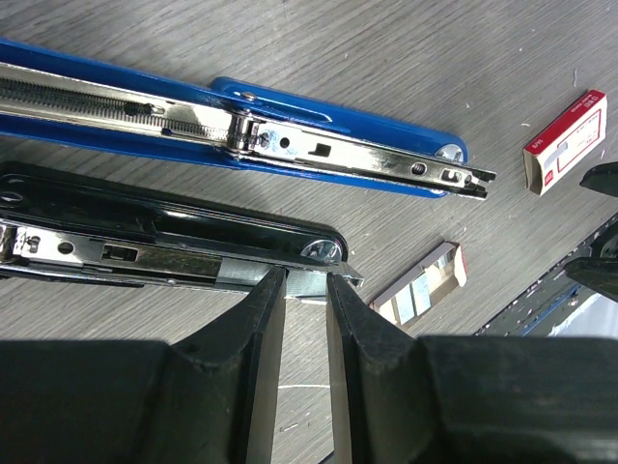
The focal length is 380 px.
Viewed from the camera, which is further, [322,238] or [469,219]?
[469,219]

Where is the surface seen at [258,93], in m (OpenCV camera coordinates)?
(-0.019, -0.054, 0.145)

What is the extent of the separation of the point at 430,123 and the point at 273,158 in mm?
107

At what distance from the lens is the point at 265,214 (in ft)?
0.575

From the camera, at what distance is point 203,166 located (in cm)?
15.3

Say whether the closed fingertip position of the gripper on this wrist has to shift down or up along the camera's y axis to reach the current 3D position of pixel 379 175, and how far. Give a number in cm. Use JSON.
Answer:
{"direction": "up", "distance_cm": 4.2}

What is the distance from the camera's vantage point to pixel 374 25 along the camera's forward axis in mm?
162

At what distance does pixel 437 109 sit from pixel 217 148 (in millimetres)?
129

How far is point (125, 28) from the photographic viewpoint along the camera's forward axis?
0.394ft

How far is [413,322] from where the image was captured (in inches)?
10.78

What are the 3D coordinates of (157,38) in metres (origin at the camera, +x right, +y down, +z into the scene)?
(-0.051, -0.065, 0.126)

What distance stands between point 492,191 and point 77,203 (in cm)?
24.4

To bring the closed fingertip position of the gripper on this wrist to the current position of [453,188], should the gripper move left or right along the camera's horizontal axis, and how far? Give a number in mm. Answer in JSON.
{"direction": "right", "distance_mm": 75}

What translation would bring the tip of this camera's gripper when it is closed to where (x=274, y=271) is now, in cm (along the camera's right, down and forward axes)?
(-1.0, -0.3, -0.9)

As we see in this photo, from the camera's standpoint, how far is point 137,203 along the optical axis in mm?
138

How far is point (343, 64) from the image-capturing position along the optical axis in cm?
16.3

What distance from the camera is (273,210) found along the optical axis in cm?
17.8

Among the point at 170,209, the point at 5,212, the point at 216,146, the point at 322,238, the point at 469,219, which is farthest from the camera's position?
the point at 469,219

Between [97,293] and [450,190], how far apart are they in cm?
16.9

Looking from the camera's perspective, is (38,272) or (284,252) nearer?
(38,272)

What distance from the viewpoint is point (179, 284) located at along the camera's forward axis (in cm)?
14.0

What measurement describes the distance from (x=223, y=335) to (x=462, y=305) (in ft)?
0.883

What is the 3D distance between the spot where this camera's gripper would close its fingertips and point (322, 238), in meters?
0.043

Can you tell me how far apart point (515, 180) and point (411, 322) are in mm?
124

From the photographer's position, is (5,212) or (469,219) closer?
(5,212)

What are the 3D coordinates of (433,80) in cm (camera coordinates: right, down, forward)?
(6.3, -7.8, 19.1)

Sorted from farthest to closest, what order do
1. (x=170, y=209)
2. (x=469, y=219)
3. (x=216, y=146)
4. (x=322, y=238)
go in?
(x=469, y=219) > (x=322, y=238) > (x=170, y=209) > (x=216, y=146)
